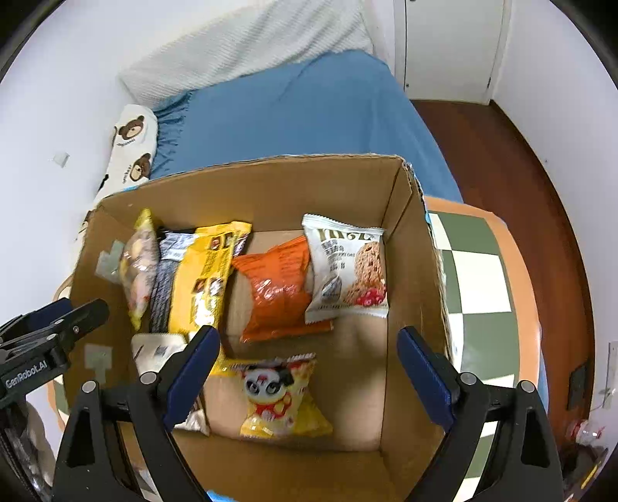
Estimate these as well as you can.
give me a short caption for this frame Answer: Gripper above a box of snacks
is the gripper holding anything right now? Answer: No, the gripper jaws are open and empty.
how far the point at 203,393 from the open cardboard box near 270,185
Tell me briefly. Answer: About 22.5 centimetres apart.
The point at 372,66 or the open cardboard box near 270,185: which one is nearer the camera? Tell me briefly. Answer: Looks like the open cardboard box near 270,185.
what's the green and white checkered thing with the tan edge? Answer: It looks like a tabletop or mat with a checkerboard pattern.
